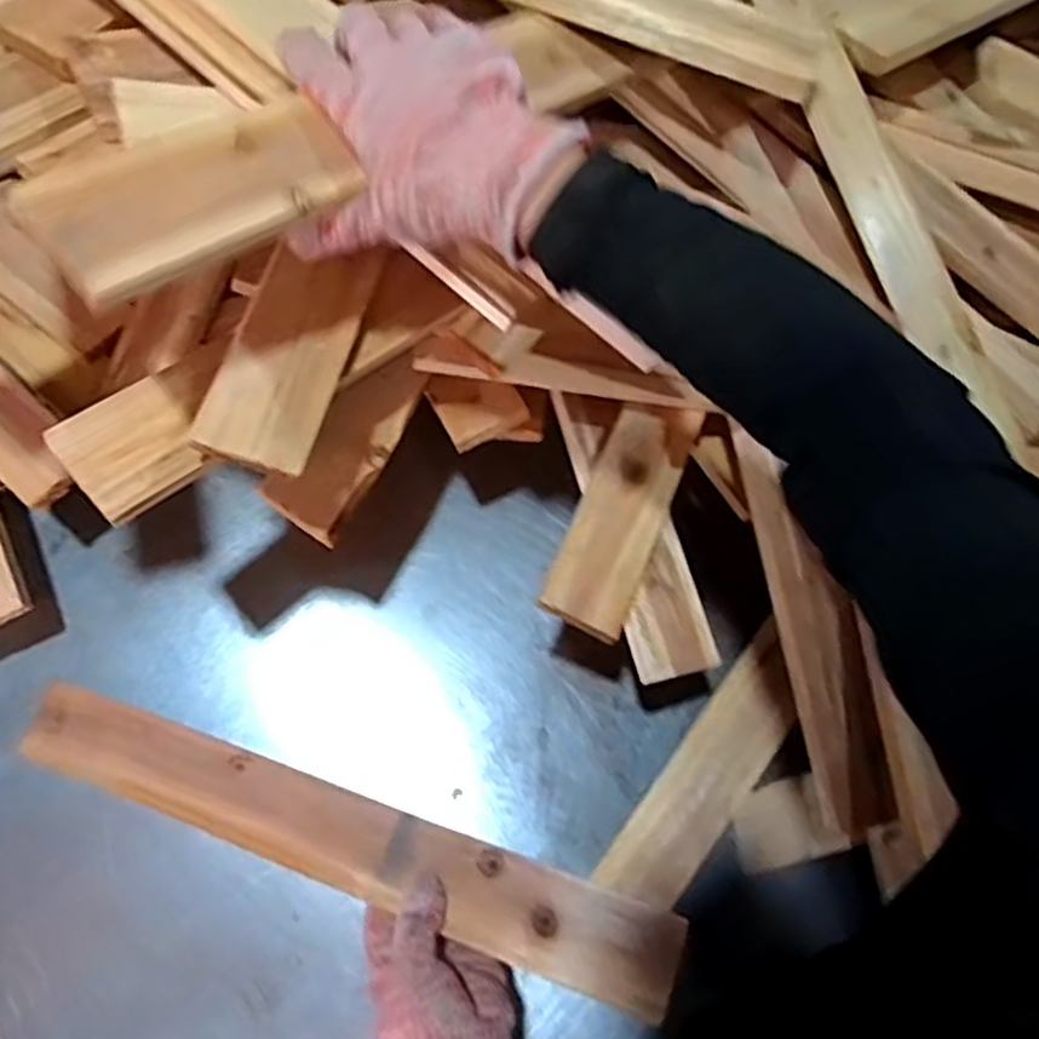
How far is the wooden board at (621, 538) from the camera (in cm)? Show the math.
Opposite edges: (664, 410), (574, 627)
Actual size ~ 16.7 cm
Size in pixels = sqrt((664 - 574)**2 + (627 - 410)**2) = 235 px
Focal length ~ 780 px
Distance from the camera = focal length * actual size / size in pixels = 780 * 16.7 / 235 = 55.4 cm
